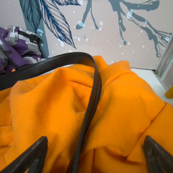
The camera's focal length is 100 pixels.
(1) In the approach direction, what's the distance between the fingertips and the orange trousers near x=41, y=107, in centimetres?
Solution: about 3.9 cm
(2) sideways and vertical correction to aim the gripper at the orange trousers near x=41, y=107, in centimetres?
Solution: 7.2 cm to the left and 0.6 cm up
